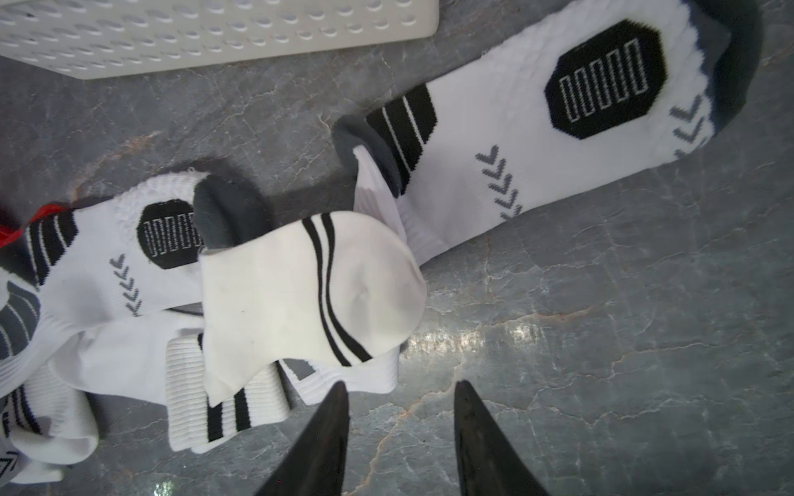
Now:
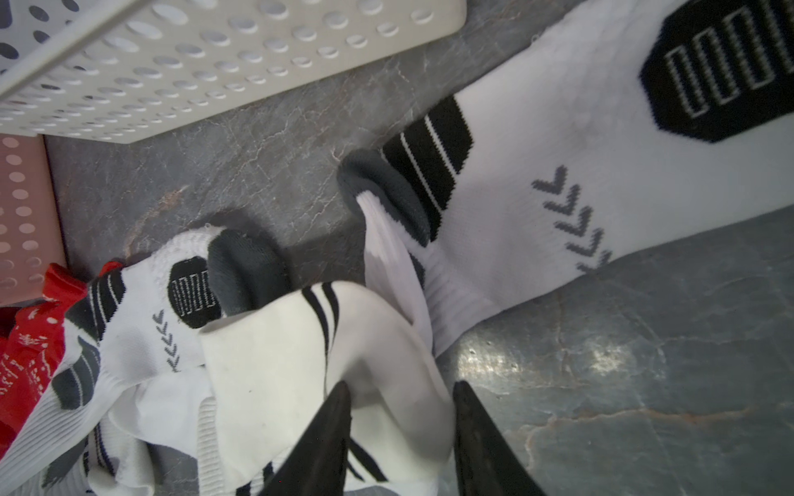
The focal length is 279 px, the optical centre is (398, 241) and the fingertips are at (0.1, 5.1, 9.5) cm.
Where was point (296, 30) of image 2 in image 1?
[309, 9]
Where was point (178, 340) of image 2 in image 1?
[141, 284]
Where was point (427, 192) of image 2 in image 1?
[401, 156]
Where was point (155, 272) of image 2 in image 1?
[119, 215]
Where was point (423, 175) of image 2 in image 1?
[398, 142]
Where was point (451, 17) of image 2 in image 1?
[428, 25]
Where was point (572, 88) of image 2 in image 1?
[505, 92]
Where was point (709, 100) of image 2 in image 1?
[580, 112]
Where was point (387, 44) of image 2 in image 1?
[377, 35]
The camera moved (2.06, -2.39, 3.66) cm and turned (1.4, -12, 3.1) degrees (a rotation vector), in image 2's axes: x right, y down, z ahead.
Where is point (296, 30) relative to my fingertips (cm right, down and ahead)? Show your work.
Match in image 1: (309, 9)
Lens distortion: small
Without the rotation = (309, 9) rotated by (-1.4, 12, -3.1) degrees = (360, 34)
Disparity in x = 360 − 296 = 64 px
Pixels from centre = 360 − 398 = -38 px
Depth = (focal length × move right − pixels from centre × move ahead) ÷ disparity = (279 × 2.06 − (-38) × 3.66) ÷ 64 = (574.74 − (-139.08)) ÷ 64 = 713.82 ÷ 64 = 11.2 cm
Right of the camera ≈ -4.1 cm
Down from the camera ≈ -7.9 cm
Offset = (right, down, depth) − fingertips = (-4.1, -7.9, 11.2) − (0.1, 5.1, 9.5) = (-4.2, -13.0, 1.7) cm
Between the fingers? no
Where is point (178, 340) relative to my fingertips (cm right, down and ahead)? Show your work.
Match in image 1: (141, 284)
Lens distortion: small
Without the rotation = (141, 284) rotated by (-1.4, 12, -3.1) degrees = (234, 295)
Disparity in x = 234 − 178 = 56 px
Pixels from centre = 234 − 398 = -164 px
Depth = (focal length × move right − pixels from centre × move ahead) ÷ disparity = (279 × 2.06 − (-164) × 3.66) ÷ 56 = (574.74 − (-600.24)) ÷ 56 = 1174.98 ÷ 56 = 21.0 cm
Right of the camera ≈ -16.6 cm
Down from the camera ≈ 7.0 cm
Offset = (right, down, depth) − fingertips = (-16.6, 7.0, 21.0) − (0.1, 5.1, 9.5) = (-16.7, 1.9, 11.5) cm
Between the fingers? no
